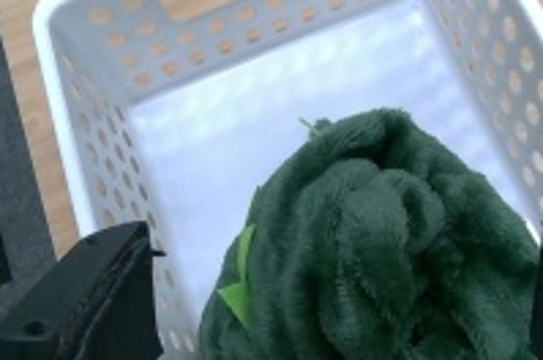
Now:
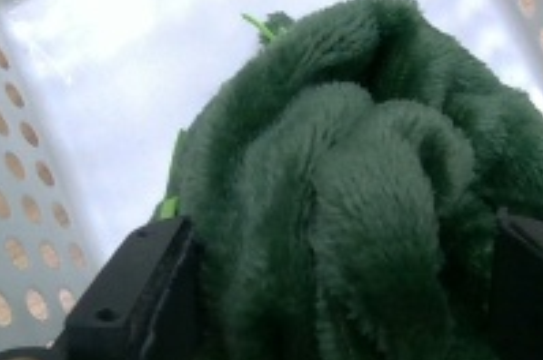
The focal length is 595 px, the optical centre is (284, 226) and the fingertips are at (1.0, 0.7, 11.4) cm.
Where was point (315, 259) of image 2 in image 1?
[338, 247]
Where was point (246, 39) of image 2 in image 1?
[301, 135]
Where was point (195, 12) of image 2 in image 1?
[263, 115]
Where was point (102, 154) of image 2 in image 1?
[190, 209]
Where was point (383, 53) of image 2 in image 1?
[388, 144]
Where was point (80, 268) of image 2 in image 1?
[170, 286]
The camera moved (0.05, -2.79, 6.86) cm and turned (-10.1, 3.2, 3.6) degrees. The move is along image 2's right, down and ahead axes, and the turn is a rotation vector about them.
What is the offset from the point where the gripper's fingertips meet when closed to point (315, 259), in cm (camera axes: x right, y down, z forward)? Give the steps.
Same point in image 1: (338, 247)
Lens distortion: small
Corrected for the turn = (338, 247) rotated by (10.1, -3.2, -3.6) degrees = (303, 139)
Parallax in y = 139 - 259 = -120 px
Pixels from centre = 139 - 226 = -87 px
Depth = (focal length · move down - pixels from centre · move ahead) / parallax = (595 · (-2.79) - (-87) · 6.86) / (-120) = (-1660.05 - (-596.82)) / (-120) = -1063.23 / (-120) = 8.9 cm
Right of the camera = (x - centre x) · depth / focal length = (315 - 284) · 8.9 / 595 = 0.5 cm
Down from the camera = (y - centre y) · depth / focal length = (259 - 226) · 8.9 / 595 = 0.5 cm
Offset = (right, down, depth) - fingertips = (0.5, 0.5, 8.9) - (1.0, 0.7, 11.4) = (-0.5, -0.2, -2.5) cm
Would the fingertips close on that exact spot? yes
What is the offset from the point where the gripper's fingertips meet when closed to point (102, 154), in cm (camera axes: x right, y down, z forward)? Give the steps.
Same point in image 1: (190, 209)
Lens distortion: small
Corrected for the turn = (190, 209) rotated by (10.1, -3.2, -3.6) degrees = (149, 109)
Parallax in x = 149 - 102 = 47 px
Pixels from centre = 149 - 284 = -135 px
Depth = (focal length · move right - pixels from centre · move ahead) / parallax = (595 · 0.05 - (-135) · 6.86) / 47 = (29.75 - (-926.1)) / 47 = 955.85 / 47 = 20.3 cm
Right of the camera = (x - centre x) · depth / focal length = (102 - 284) · 20.3 / 595 = -6.2 cm
Down from the camera = (y - centre y) · depth / focal length = (154 - 226) · 20.3 / 595 = -2.5 cm
Offset = (right, down, depth) - fingertips = (-6.2, -2.5, 20.3) - (1.0, 0.7, 11.4) = (-7.2, -3.2, 8.9) cm
Would the fingertips close on that exact spot? no
